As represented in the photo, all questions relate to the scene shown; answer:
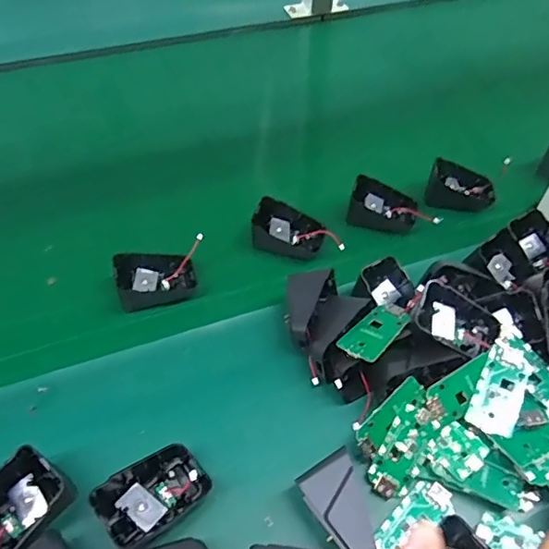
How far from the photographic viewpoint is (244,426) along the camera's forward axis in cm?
39.0

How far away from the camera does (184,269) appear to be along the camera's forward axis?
0.48m

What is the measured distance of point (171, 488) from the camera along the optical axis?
0.35 meters

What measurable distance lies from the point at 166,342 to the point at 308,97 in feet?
2.05

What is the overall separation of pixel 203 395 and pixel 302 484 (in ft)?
0.36

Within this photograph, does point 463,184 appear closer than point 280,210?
No

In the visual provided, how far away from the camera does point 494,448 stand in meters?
0.37

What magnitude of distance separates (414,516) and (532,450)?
93 millimetres

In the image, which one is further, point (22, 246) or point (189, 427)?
point (22, 246)

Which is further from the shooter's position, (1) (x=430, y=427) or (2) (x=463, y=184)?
(2) (x=463, y=184)

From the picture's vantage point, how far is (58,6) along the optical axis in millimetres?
901

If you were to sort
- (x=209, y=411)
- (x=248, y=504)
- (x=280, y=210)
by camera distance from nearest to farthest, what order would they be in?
(x=248, y=504) → (x=209, y=411) → (x=280, y=210)

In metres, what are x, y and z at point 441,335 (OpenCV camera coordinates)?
(0.131, 0.048, 0.410)

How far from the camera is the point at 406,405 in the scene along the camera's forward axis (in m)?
0.37

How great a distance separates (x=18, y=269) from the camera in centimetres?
60.3

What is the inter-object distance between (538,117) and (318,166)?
41.7cm

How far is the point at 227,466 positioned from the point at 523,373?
0.22 m

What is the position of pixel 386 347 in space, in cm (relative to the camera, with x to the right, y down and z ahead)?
(8.2, 5.3, 38.3)

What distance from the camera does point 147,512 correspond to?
330mm

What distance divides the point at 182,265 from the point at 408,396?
8.82 inches

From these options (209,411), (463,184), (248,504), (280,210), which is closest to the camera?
(248,504)

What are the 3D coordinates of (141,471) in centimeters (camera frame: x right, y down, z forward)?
(-8.8, 13.1, 34.9)

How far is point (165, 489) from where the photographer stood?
0.35 metres
